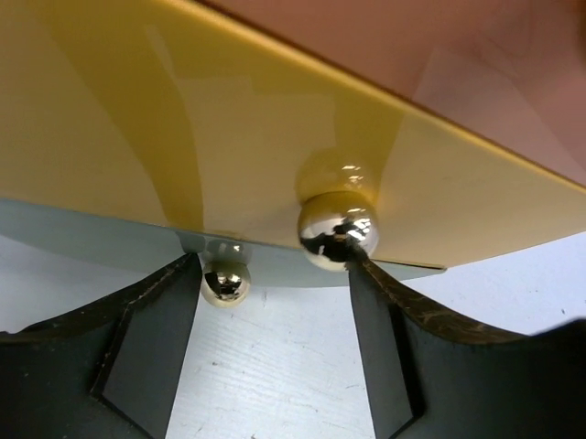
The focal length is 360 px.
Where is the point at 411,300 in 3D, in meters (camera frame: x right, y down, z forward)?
(0.033, 0.021, 0.095)

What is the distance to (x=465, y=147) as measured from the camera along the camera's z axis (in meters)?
0.08

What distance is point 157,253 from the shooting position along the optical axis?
0.14 meters

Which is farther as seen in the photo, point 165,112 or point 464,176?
point 464,176

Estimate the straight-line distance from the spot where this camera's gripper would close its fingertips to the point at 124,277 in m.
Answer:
0.09

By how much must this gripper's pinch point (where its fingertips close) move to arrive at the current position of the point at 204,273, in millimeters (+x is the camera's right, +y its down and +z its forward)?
(-29, 5, 4)

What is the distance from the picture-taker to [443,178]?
0.10 metres

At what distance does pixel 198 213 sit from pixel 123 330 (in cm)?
3.9

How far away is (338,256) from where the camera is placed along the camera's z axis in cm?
10.2

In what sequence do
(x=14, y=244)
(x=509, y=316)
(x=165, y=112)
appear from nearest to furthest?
1. (x=165, y=112)
2. (x=14, y=244)
3. (x=509, y=316)

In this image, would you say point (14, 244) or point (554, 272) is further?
point (554, 272)

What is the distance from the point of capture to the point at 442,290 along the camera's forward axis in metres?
0.33

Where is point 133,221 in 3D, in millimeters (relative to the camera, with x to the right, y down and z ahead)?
(-48, 0, 111)

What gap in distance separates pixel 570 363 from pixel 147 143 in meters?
0.08

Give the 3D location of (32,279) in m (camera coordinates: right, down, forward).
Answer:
(-0.123, 0.027, 0.172)

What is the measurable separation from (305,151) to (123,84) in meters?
0.04

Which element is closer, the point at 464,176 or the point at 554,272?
the point at 464,176

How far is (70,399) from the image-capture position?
0.214 ft

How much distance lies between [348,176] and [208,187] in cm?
3.6

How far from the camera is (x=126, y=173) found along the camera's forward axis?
86mm

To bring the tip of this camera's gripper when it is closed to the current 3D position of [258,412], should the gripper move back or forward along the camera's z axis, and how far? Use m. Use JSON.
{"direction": "forward", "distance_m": 0.058}

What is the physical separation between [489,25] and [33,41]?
0.07 meters

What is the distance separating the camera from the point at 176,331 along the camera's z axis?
123 mm

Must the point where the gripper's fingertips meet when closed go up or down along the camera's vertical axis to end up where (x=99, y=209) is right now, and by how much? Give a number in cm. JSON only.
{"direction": "up", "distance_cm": 2.0}

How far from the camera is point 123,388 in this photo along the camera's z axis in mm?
84

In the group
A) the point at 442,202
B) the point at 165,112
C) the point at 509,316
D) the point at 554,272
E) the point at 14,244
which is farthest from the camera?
the point at 554,272

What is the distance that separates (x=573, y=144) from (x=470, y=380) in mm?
68
